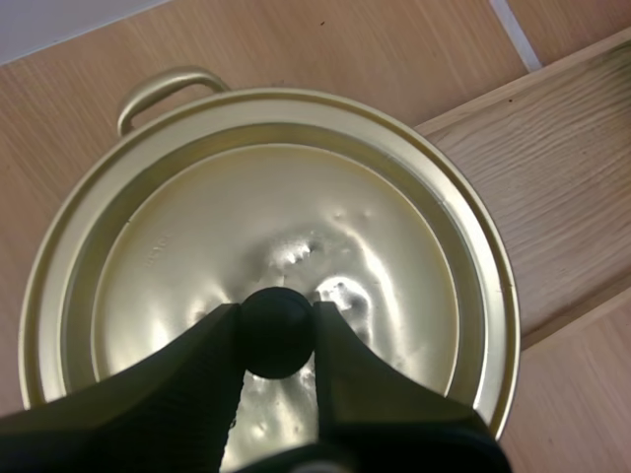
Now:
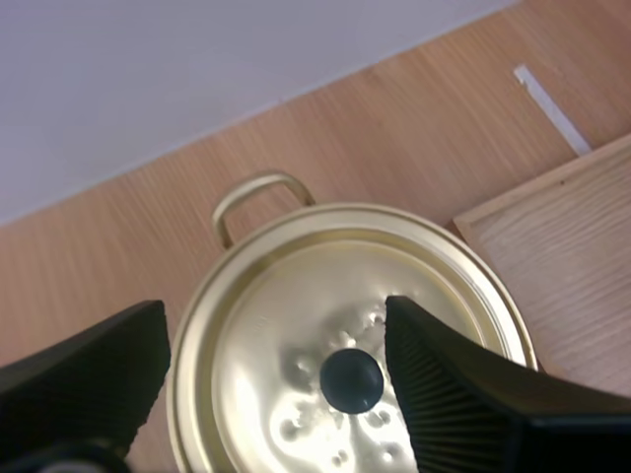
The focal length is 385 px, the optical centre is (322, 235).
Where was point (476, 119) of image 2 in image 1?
[429, 24]
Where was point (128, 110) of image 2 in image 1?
out of view
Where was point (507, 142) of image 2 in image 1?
[459, 52]
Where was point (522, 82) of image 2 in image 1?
out of view
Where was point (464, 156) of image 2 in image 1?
[414, 66]
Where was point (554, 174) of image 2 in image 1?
[504, 91]
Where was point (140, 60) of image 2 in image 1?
out of view
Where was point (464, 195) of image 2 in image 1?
[411, 110]
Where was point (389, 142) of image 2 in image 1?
[333, 45]
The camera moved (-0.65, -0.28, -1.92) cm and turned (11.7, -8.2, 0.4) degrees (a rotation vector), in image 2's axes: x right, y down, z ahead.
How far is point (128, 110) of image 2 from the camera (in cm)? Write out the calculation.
In image 1: out of view, so can't triangulate
Estimated depth ≈ 24.7 cm
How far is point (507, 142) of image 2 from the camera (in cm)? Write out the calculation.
In image 1: (459, 52)
Lens distortion: small
Without the rotation = (459, 52) rotated by (-11.7, 8.2, -0.4) degrees = (511, 132)
Parallax in y = 132 − 142 = -10 px
Pixels from centre = 132 − 235 = -103 px
Depth = (focal length × move down − pixels from centre × move ahead) ÷ parallax = (385 × (-0.28) − (-103) × (-1.92)) ÷ (-10) = (-107.8 − 197.76) ÷ (-10) = -305.56 ÷ (-10) = 30.6 cm
